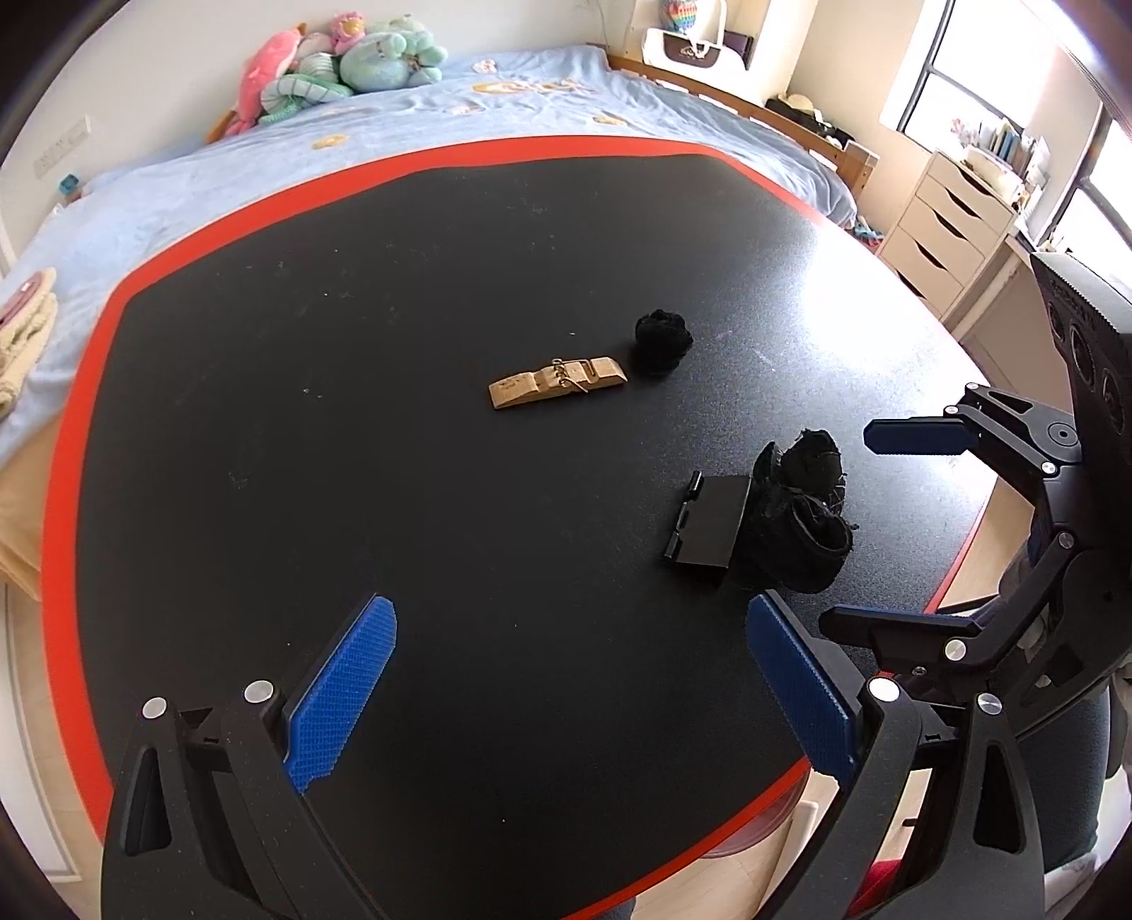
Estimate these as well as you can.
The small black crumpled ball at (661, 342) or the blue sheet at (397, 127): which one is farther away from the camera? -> The more distant is the blue sheet.
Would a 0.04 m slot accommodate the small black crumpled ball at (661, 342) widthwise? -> yes
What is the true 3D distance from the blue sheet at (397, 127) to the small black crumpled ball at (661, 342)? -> Roughly 736 mm.
